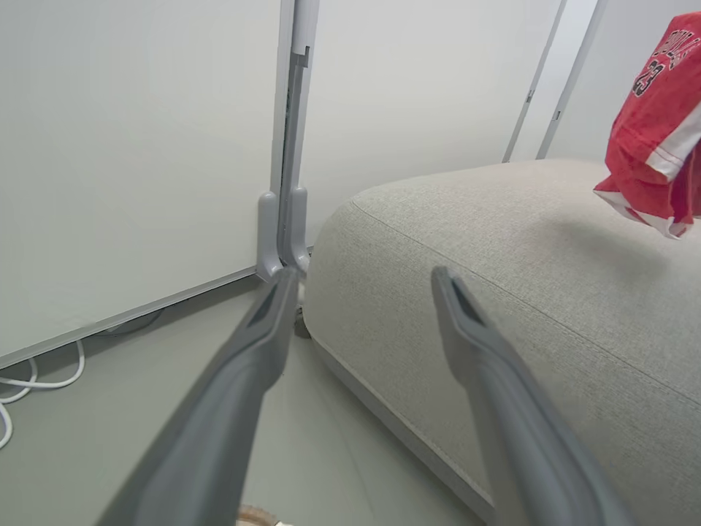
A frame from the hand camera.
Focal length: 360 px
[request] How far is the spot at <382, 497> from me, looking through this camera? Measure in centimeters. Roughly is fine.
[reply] 48 cm
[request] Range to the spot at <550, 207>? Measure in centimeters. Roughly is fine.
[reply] 47 cm
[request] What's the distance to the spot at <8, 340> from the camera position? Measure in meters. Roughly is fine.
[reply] 0.49 m
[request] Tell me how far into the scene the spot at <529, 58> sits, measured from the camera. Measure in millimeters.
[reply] 1148 mm
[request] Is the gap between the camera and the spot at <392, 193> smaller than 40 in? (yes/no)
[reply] yes
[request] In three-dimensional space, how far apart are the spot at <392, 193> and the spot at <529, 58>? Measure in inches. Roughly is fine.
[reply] 42 in
